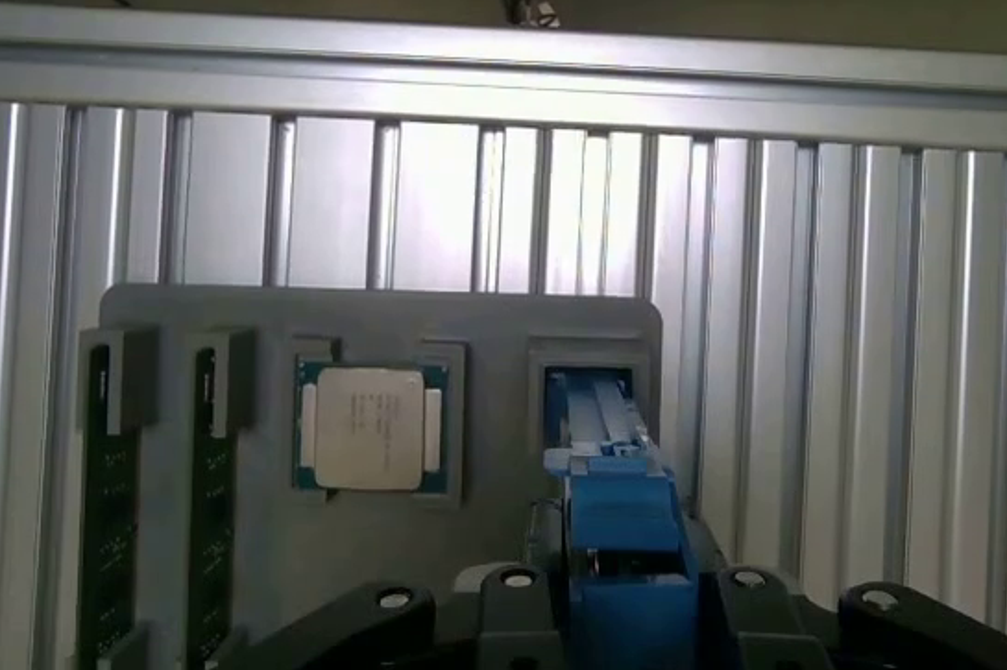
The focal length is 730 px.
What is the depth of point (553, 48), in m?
0.275
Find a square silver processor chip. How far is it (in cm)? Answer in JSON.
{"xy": [366, 406], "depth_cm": 24.9}
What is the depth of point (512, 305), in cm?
26.5
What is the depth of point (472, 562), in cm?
26.1
